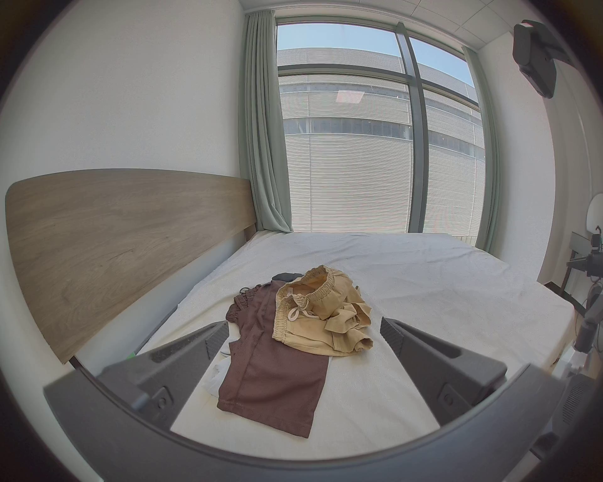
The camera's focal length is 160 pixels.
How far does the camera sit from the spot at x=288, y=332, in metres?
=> ~0.354 metres
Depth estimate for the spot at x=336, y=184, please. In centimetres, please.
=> ~145.4 centimetres
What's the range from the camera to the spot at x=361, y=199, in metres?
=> ~1.487 metres
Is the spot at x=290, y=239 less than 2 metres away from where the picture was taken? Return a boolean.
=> true
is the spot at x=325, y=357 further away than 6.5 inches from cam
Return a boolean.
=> true
